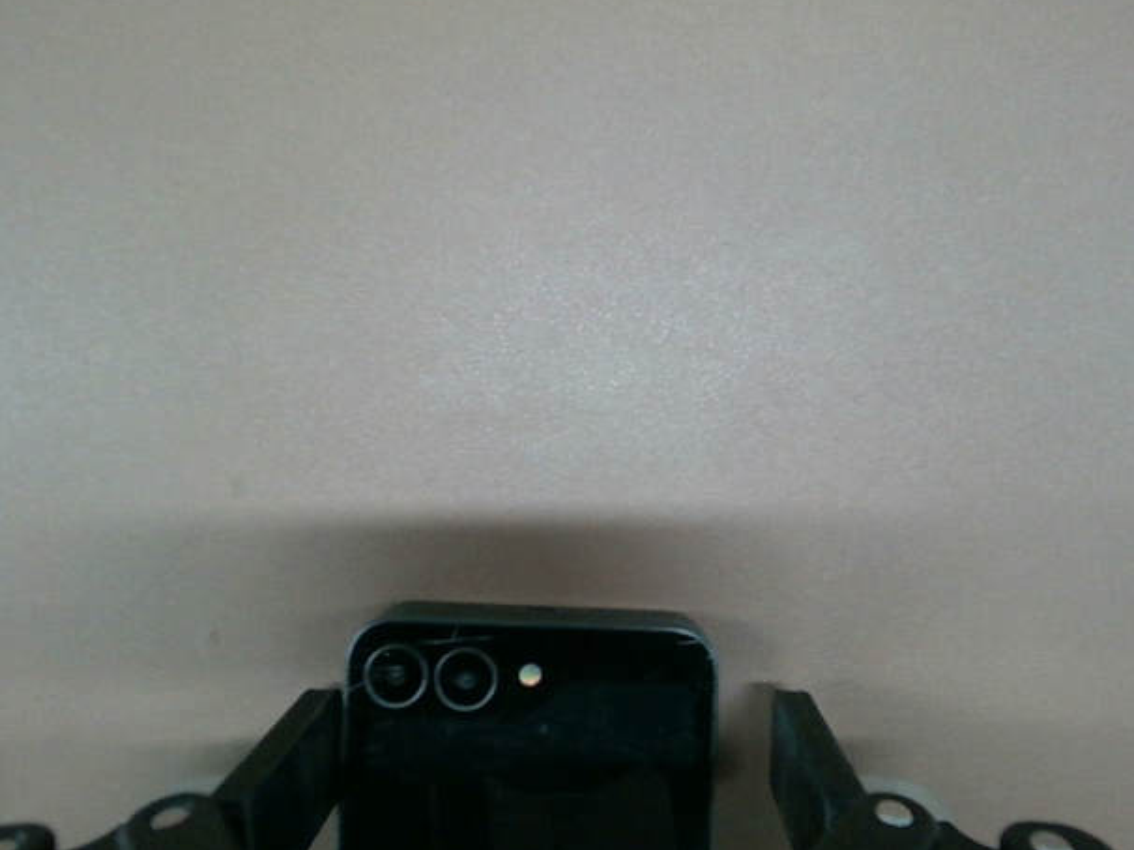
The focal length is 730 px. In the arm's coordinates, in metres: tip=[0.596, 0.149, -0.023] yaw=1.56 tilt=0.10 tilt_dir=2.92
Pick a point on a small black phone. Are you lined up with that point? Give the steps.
Small black phone: pixel (532, 744)
Going straight down, the gripper lands at: (559, 707)
Error right in the image ≈ -0.003 m
Error up in the image ≈ 0.004 m
Image right, in the arm's axes = (cos(yaw), sin(yaw)) = (cos(1.56), sin(1.56)) = (0.011, 1.000)
Image up, in the arm's axes = (-sin(yaw), cos(yaw)) = (-1.000, 0.011)
Move = error right * image right + error up * image up = -0.003 * (0.011, 1.000) + 0.004 * (-1.000, 0.011) = (-0.004, -0.003) m
Target = tip + move = (0.596, 0.149) + (-0.004, -0.003) = (0.592, 0.146) m
Distance to move = sqrt((-0.004)^2 + (-0.003)^2) = 0.005 m
Lined up (within 0.02 m)? 0.005 < 0.02, so yes
